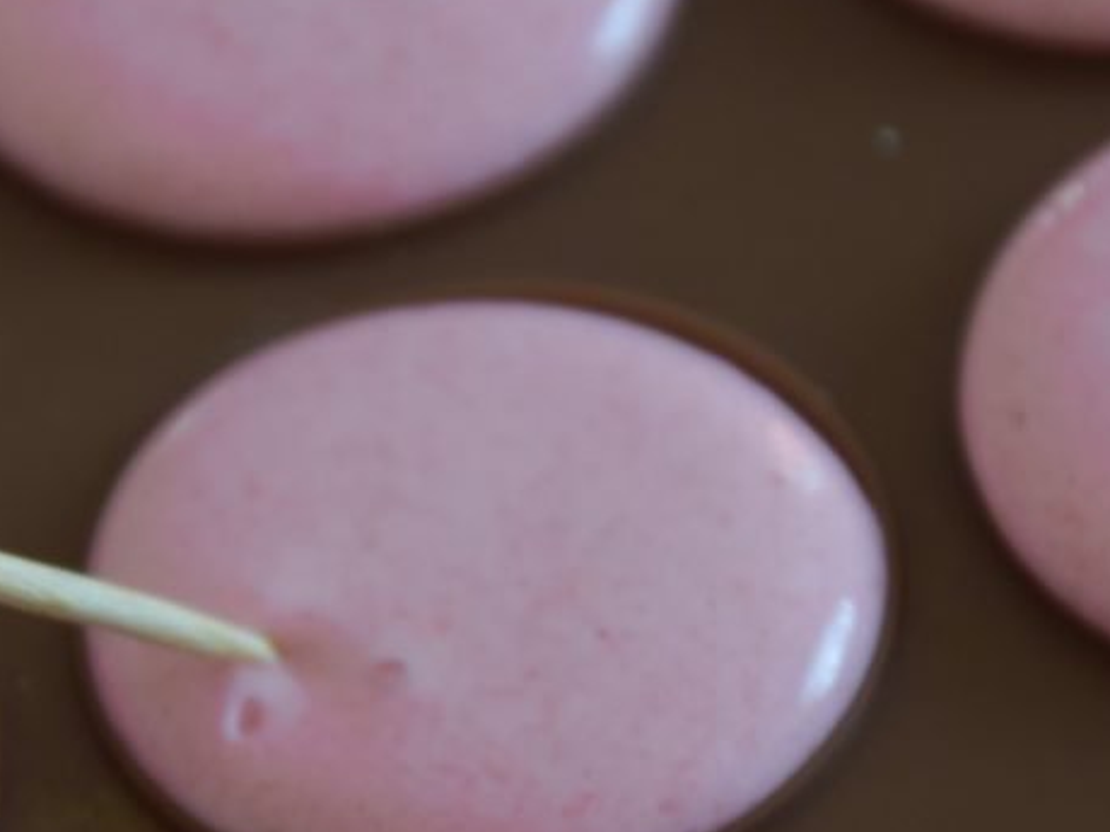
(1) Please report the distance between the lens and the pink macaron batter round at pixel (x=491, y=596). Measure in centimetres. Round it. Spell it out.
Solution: Twenty-five centimetres
